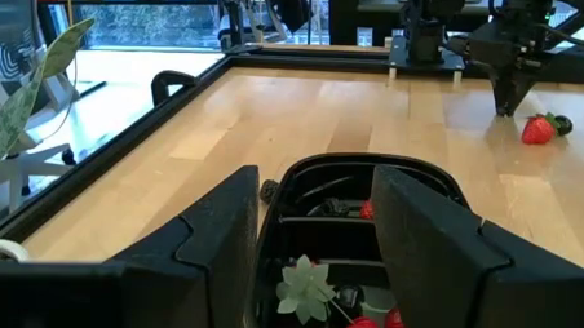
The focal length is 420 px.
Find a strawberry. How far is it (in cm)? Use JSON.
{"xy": [542, 125], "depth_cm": 48.2}
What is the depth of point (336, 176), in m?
0.391
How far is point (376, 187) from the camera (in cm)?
10.0
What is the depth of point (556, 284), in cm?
4.5
